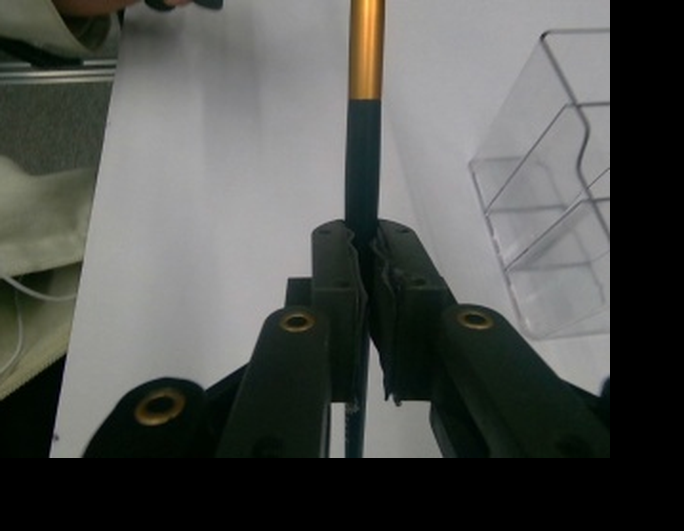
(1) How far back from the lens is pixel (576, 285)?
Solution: 7.2 inches
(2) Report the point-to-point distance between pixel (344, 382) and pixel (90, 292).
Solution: 8.2 inches
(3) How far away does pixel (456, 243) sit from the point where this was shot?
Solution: 10.1 inches
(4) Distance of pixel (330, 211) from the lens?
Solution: 10.5 inches
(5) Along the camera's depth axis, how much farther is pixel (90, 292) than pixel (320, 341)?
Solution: 6.9 inches
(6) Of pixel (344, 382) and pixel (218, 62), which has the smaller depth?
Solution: pixel (344, 382)
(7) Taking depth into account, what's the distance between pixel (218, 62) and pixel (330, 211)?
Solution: 6.2 inches
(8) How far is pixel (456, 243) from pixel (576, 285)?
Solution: 3.2 inches
